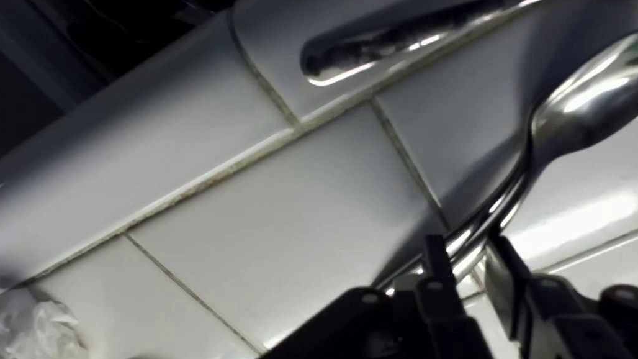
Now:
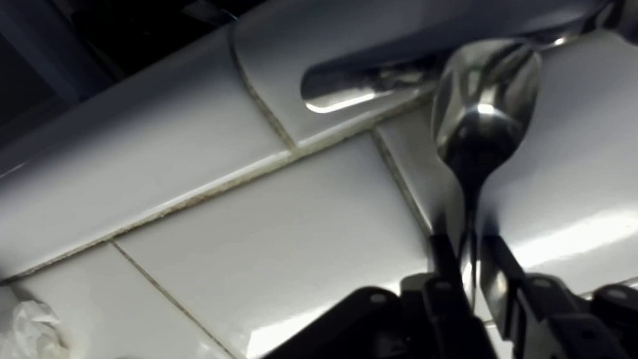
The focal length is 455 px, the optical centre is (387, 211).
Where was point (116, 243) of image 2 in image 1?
[130, 235]
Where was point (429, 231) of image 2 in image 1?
[436, 203]
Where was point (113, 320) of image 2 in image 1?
[130, 316]
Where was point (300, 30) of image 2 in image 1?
[296, 5]
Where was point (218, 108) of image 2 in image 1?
[222, 89]
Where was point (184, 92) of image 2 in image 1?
[188, 76]
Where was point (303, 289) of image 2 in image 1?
[315, 269]
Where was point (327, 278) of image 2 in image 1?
[337, 255]
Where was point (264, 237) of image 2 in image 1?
[273, 218]
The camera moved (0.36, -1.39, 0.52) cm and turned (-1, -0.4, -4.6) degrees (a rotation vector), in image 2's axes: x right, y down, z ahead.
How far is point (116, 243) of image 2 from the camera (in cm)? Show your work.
Same point in image 1: (130, 235)
Lens distortion: small
Without the rotation = (130, 235) rotated by (1, 0.4, 4.6) degrees = (133, 207)
Disparity in y = 207 − 243 = -36 px
Pixels from centre = 207 − 211 = -4 px
Depth = (focal length × move down − pixels from centre × move ahead) / disparity = (455 × (-1.39) − (-4) × 0.52) / (-36) = (-632.45 − (-2.08)) / (-36) = -630.37 / (-36) = 17.5 cm
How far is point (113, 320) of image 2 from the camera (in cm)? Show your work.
Same point in image 1: (130, 316)
Lens distortion: small
Without the rotation = (130, 316) rotated by (1, 0.4, 4.6) degrees = (128, 287)
Disparity in y = 287 − 320 = -33 px
Pixels from centre = 287 − 211 = 76 px
Depth = (focal length × move down − pixels from centre × move ahead) / disparity = (455 × (-1.39) − 76 × 0.52) / (-33) = (-632.45 − 39.52) / (-33) = -671.97 / (-33) = 20.4 cm
